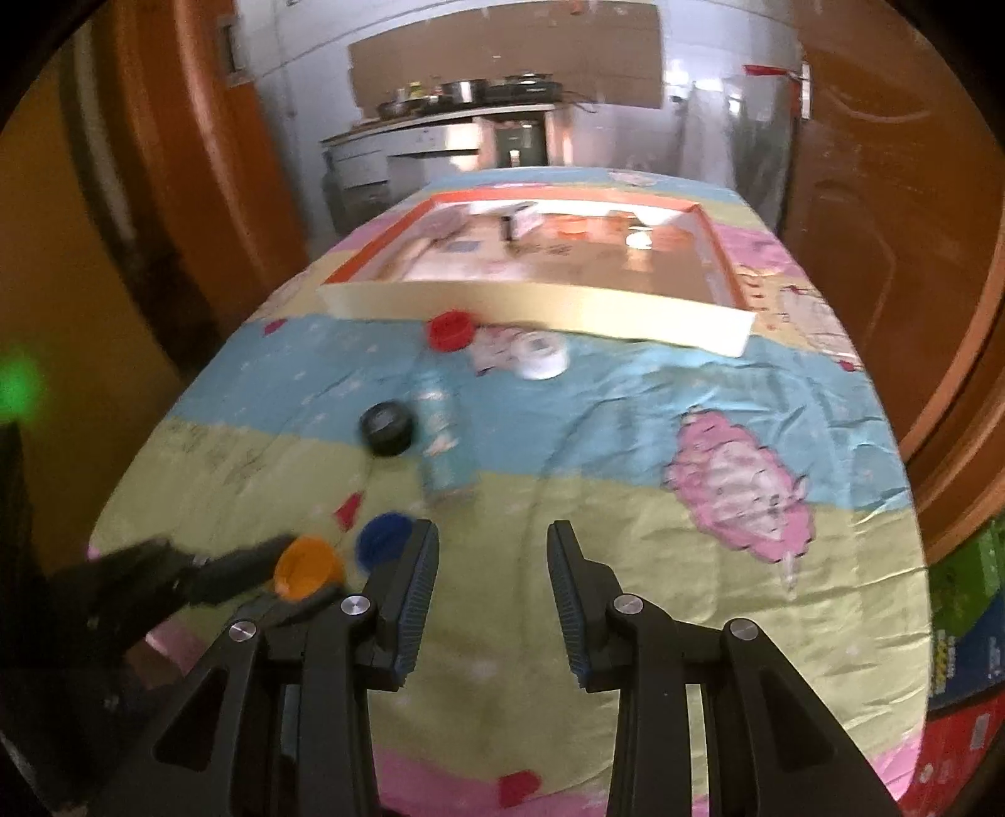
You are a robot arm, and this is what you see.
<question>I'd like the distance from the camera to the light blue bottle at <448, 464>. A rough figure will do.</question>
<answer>17 cm</answer>
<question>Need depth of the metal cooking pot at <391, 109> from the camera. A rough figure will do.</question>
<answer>137 cm</answer>
